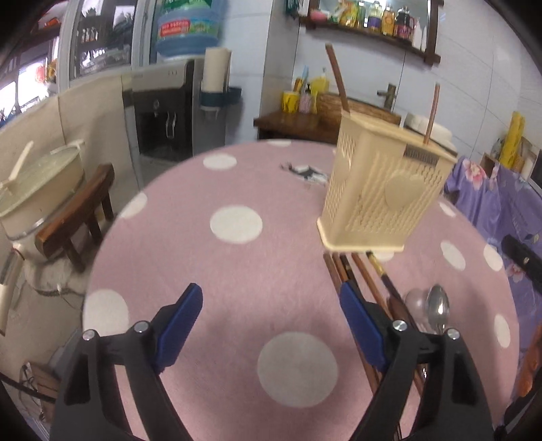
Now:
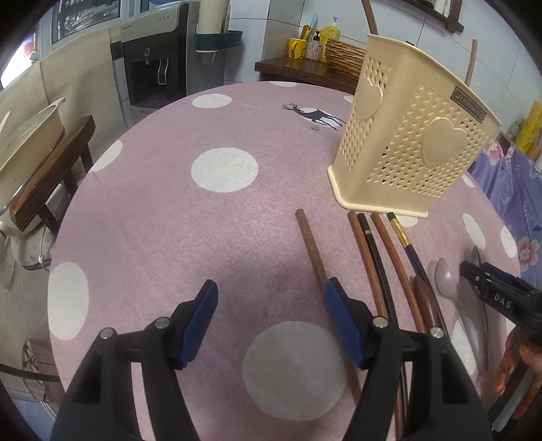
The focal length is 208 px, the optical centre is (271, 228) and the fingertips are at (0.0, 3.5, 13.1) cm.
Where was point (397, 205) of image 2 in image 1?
[374, 243]
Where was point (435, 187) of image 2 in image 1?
[404, 226]
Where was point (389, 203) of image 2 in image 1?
[367, 242]
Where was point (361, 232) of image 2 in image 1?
[342, 268]
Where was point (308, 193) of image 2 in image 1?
[302, 241]
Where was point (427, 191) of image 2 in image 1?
[398, 230]
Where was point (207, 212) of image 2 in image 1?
[226, 257]
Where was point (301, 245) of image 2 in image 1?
[297, 279]
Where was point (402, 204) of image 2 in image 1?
[378, 242]
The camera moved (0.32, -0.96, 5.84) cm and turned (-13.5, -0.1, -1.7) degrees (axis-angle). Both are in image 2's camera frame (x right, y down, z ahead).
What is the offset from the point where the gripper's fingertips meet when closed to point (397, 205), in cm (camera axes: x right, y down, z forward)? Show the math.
In image 1: (374, 243)
Lens distortion: too large to triangulate
Depth by eye: about 18.7 cm
Right of the camera: about 13.0 cm
Down from the camera: about -2.4 cm
From the fingertips = (right, down, depth) - fingertips = (13.0, -2.4, 18.7) - (0.0, 3.5, 13.1) = (13.0, -5.9, 5.6) cm
Between the fingers? no
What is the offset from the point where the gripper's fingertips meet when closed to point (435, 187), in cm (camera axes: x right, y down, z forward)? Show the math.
In image 1: (404, 226)
Lens distortion: too large to triangulate
Depth by eye: about 16.0 cm
Right of the camera: about 16.7 cm
Down from the camera: about -4.2 cm
From the fingertips = (right, down, depth) - fingertips = (16.7, -4.2, 16.0) - (0.0, 3.5, 13.1) = (16.7, -7.7, 2.9) cm
Between the fingers? no
